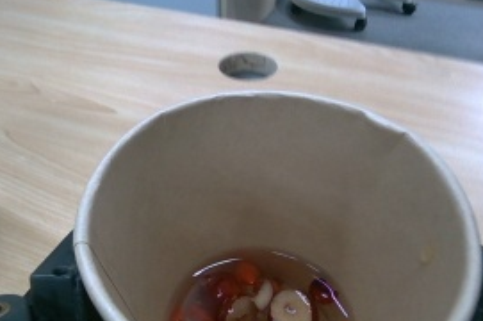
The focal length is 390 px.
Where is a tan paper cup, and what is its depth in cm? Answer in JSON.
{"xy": [280, 172], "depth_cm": 12.2}
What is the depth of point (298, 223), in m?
0.14
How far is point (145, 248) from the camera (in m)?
0.10
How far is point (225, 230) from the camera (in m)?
0.14
